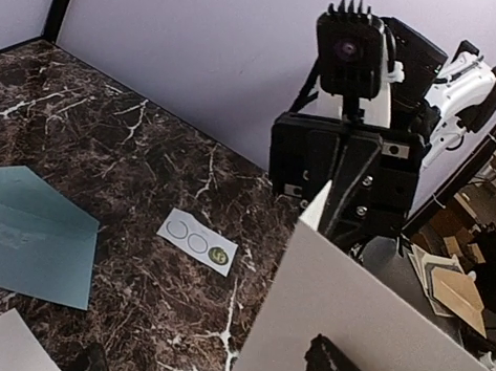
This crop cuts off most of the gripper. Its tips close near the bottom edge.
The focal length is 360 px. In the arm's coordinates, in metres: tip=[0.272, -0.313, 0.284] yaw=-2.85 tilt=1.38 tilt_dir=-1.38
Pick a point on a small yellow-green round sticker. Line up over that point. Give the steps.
Small yellow-green round sticker: at (217, 255)
Going straight down, the gripper lands: below the image
Gap right in the image ≈ 0.154 m
Gap up in the image ≈ 0.296 m
Image right, in the arm's axes = (cos(yaw), sin(yaw)) = (cos(-2.85), sin(-2.85)) = (-0.958, -0.287)
Image up, in the arm's axes = (-sin(yaw), cos(yaw)) = (0.287, -0.958)
Move = gap right × image right + gap up × image up = 0.154 × (-0.958, -0.287) + 0.296 × (0.287, -0.958) = (-0.063, -0.328) m
New position = tip + move = (0.272, -0.313) + (-0.063, -0.328) = (0.209, -0.641) m
Distance to move = √((-0.063)² + (-0.328)²) = 0.334 m
Lined up before moving (within 0.02 m)? 0.334 ≥ 0.02, so no
